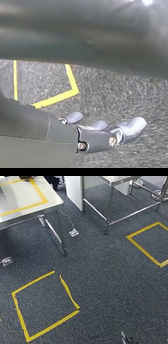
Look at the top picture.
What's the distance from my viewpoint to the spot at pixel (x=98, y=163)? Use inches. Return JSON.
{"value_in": 24.2}
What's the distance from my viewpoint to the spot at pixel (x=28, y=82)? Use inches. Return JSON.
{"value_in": 37.3}
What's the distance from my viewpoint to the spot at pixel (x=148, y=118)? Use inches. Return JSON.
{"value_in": 21.0}
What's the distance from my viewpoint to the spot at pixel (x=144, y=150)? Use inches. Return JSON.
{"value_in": 20.7}
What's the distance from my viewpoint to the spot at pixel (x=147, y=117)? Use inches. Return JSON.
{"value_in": 21.1}
